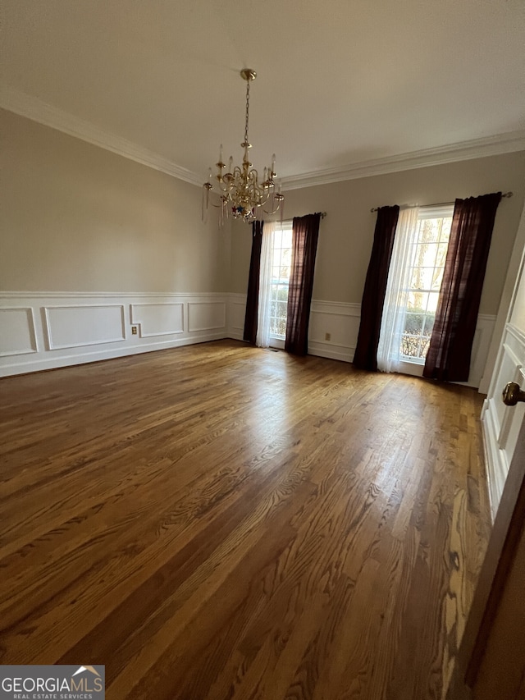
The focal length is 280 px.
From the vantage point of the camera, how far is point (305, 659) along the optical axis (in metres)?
0.86

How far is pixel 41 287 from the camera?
319 centimetres

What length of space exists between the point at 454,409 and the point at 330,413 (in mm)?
1277

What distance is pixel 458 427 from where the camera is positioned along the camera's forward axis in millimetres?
2365

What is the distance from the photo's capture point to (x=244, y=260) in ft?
17.3

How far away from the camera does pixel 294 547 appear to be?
4.02 feet

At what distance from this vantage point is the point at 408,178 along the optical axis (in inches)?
141

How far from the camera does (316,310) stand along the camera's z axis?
14.8ft

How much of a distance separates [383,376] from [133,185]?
4.22m

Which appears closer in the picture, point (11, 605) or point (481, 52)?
point (11, 605)

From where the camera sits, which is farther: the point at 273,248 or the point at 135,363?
the point at 273,248

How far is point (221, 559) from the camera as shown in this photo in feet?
3.80

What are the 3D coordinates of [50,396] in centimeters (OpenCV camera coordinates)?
(-199, 44, 263)

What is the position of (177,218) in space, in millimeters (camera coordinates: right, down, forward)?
(-1333, -2061, 4406)

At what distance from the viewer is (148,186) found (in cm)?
394

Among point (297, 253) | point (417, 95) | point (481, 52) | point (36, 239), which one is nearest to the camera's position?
point (481, 52)

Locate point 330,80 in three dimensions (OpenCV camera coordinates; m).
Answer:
(0.56, -2.22, 2.31)

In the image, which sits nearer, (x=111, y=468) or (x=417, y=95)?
(x=111, y=468)

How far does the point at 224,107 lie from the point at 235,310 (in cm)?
325

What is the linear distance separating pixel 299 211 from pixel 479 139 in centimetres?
227

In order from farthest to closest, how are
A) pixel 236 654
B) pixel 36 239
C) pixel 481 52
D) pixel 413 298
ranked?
pixel 413 298 → pixel 36 239 → pixel 481 52 → pixel 236 654

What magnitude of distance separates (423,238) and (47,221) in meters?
4.50

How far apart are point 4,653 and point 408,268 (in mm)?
4329
